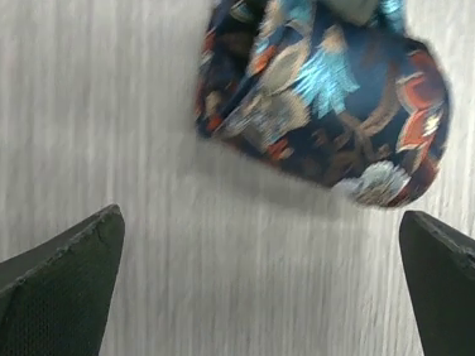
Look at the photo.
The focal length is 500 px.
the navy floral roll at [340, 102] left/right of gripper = right
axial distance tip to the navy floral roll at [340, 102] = 0.01 meters
